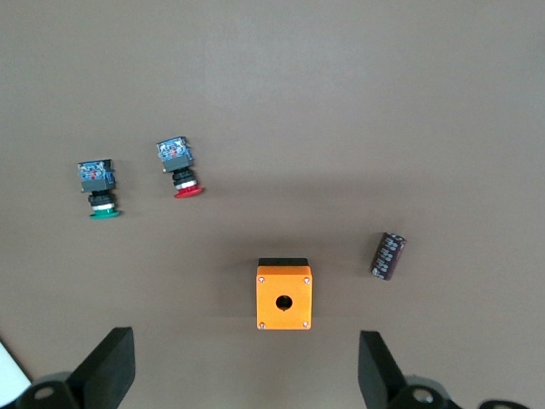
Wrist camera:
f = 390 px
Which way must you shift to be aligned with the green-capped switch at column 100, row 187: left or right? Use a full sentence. The green-capped switch at column 100, row 187 is positioned to the gripper's left.
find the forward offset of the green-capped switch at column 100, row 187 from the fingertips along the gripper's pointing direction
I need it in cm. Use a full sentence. Depth-wise, along the approach, the green-capped switch at column 100, row 187 lies in front of the fingers by 35.0 centimeters.
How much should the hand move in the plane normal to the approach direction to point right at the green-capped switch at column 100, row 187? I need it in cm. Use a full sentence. The sideways and vertical offset from the gripper's axis to the green-capped switch at column 100, row 187 is 21.7 centimeters to the left and 3.7 centimeters up.
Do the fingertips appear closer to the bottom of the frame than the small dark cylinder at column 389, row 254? Yes.
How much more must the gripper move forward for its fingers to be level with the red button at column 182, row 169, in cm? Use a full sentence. Depth-wise, along the approach, the red button at column 182, row 169 lies in front of the fingers by 35.3 centimeters.
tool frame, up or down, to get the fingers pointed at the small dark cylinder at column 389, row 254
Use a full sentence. For pointing at the small dark cylinder at column 389, row 254, the required vertical shift in the tool frame is down.
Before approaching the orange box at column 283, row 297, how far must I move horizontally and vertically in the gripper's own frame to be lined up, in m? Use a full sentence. To line the gripper up with the orange box at column 283, row 297 in its own frame, it should move 0.025 meters to the right and 0.115 meters down.
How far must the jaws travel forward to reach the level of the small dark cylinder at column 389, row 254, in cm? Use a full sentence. The forward distance from the fingertips along the approach axis to the small dark cylinder at column 389, row 254 is 36.1 centimeters.
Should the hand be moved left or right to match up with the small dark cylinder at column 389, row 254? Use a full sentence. To reach the small dark cylinder at column 389, row 254, the hand has to go right.
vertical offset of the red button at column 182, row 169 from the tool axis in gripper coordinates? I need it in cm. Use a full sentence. The up/down offset of the red button at column 182, row 169 from the tool axis, in the gripper frame, is 6.0 centimeters up.
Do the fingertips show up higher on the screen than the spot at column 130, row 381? Yes.
